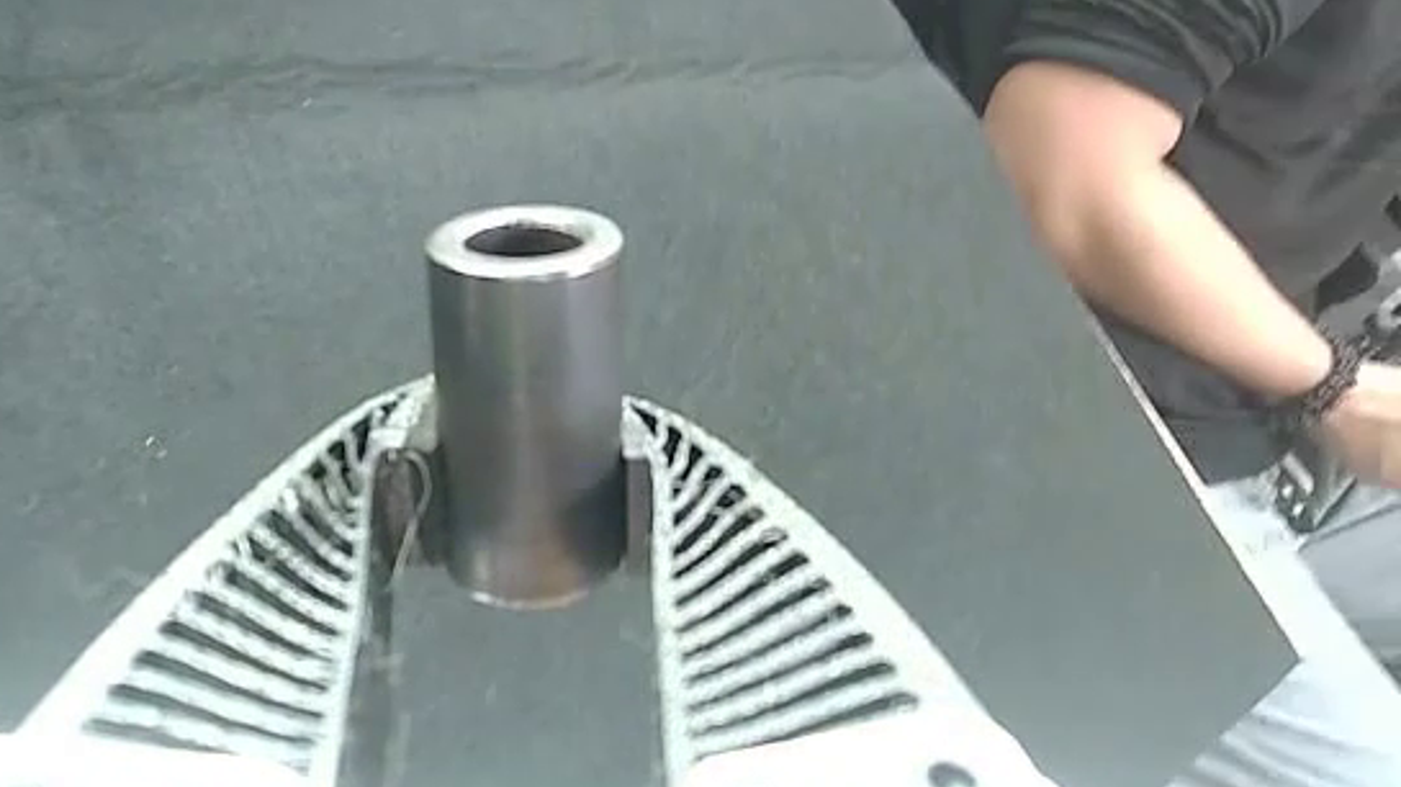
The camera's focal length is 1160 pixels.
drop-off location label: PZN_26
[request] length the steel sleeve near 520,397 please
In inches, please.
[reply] 1.7 inches
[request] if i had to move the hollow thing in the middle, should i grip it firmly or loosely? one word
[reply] firmly
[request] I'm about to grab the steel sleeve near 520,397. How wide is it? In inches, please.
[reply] 0.8 inches
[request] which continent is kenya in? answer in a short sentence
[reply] Kenya is in Africa.
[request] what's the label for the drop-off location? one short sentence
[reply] The drop-off location label is PZN_26.
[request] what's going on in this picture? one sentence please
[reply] A gripper with pale ribbed fingers is around a hollow metal cylinder over a dark grey surface, with a person's arm off to the right.
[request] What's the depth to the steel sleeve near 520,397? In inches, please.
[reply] 4.6 inches
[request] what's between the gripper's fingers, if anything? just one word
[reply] cylinder
